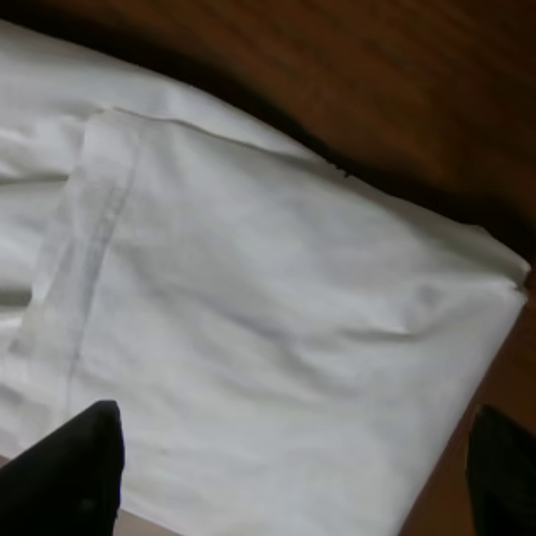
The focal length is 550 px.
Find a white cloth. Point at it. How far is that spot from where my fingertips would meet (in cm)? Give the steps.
Where the fingertips would meet: at (294, 447), depth: about 9.5 cm
White cloth: at (9, 173), depth: about 25.2 cm
Ahead = object depth - fingertip depth = 25.2 - 9.5 = 15.7 cm
Right of the fingertips: about -13.2 cm
Down from the fingertips: about -6.9 cm
Total distance = sqrt(ahead^2 + right^2 + down^2) = sqrt(15.7^2 + (-13.2)^2 + (-6.9)^2) = 21.6 cm
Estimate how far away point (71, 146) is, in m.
0.25
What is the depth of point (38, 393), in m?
0.26
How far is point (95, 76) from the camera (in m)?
0.24
